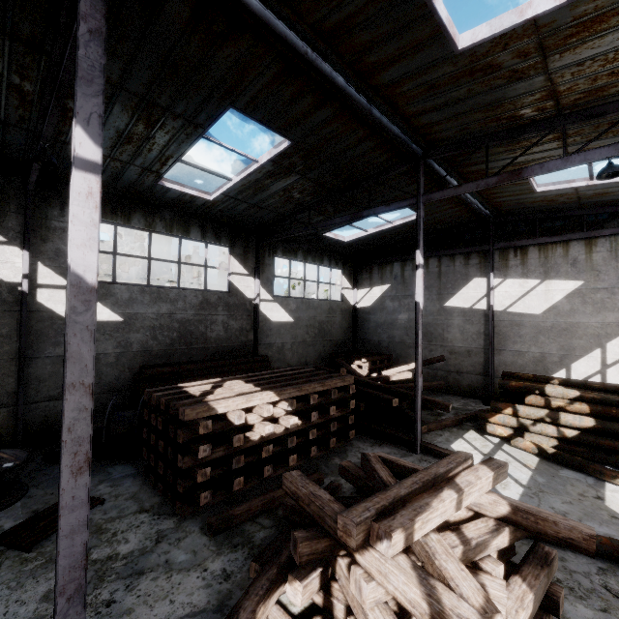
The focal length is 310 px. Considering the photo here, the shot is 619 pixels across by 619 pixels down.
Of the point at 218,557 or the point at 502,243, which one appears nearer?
the point at 218,557

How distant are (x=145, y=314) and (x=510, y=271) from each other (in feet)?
51.0

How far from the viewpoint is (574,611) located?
4.11 meters

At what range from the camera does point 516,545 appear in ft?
17.4

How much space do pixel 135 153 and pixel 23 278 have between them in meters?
4.69

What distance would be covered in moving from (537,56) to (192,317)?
39.6 ft

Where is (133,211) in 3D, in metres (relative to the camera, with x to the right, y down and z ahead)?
(-6.16, -3.44, 10.86)

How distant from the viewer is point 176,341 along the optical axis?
11.9 metres

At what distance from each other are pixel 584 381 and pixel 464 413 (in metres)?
4.32

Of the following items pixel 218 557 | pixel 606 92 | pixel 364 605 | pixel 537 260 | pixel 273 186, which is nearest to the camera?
pixel 364 605

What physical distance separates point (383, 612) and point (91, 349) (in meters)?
3.85

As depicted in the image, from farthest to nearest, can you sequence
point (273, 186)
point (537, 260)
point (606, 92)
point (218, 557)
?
1. point (537, 260)
2. point (273, 186)
3. point (606, 92)
4. point (218, 557)

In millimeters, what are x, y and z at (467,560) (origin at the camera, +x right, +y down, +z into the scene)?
(1731, 2748, 3389)

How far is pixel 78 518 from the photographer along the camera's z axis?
3195 mm

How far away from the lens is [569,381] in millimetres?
9812

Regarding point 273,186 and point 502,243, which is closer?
point 273,186

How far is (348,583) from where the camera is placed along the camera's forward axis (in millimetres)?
3162

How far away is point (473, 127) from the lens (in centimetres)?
760

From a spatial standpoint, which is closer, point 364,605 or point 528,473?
point 364,605

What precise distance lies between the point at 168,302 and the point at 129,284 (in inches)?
57.2

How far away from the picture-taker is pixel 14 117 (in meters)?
6.91

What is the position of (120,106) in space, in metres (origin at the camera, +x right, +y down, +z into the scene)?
(-4.14, -4.44, 6.78)

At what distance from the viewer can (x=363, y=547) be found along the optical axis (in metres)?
2.97
